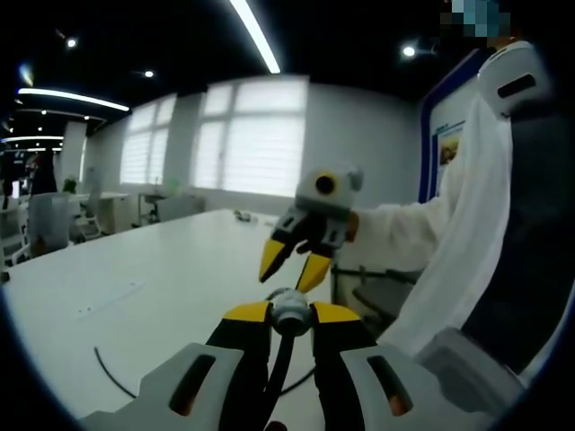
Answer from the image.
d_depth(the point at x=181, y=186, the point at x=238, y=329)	263 cm
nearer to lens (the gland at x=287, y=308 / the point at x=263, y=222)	the gland at x=287, y=308
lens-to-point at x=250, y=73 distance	221 cm
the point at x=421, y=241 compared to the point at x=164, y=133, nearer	the point at x=421, y=241
